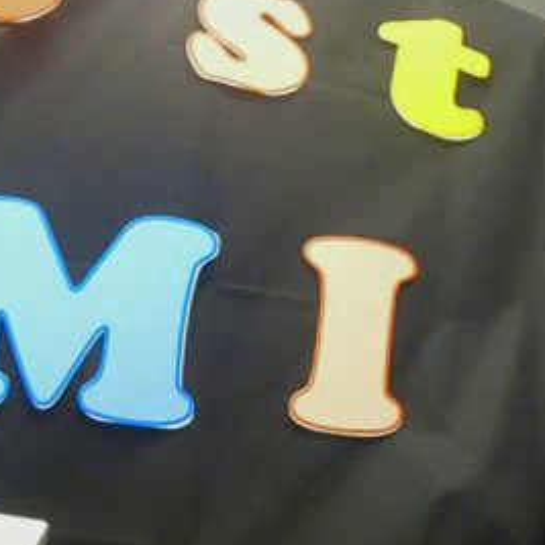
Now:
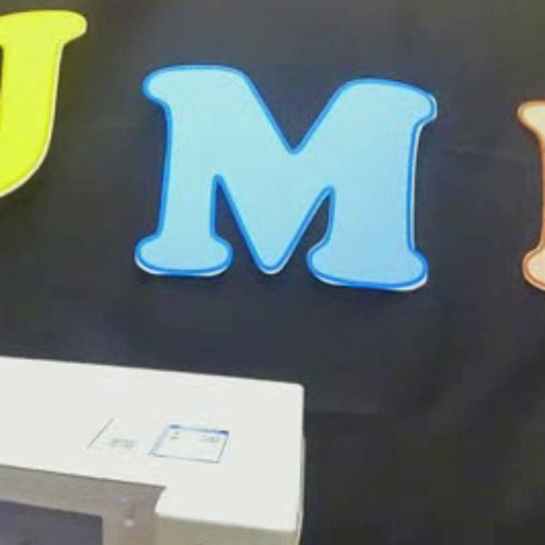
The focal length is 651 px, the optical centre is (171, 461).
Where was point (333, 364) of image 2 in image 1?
[99, 494]
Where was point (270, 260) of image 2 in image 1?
[43, 396]
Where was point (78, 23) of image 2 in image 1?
out of view
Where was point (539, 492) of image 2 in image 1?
out of view
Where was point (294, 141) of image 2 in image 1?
[77, 279]
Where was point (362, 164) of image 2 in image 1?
[139, 304]
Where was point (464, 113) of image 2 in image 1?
[247, 251]
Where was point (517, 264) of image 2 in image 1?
[283, 403]
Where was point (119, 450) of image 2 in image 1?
out of view
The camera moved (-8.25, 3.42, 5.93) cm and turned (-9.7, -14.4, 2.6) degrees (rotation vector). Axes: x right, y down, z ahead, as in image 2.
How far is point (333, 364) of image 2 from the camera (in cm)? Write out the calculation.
Same point in image 1: (99, 494)
Lens distortion: too large to triangulate
Estimated depth ≈ 71.0 cm
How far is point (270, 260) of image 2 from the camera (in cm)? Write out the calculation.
Same point in image 1: (43, 396)
Lens distortion: too large to triangulate
Estimated depth ≈ 68.2 cm
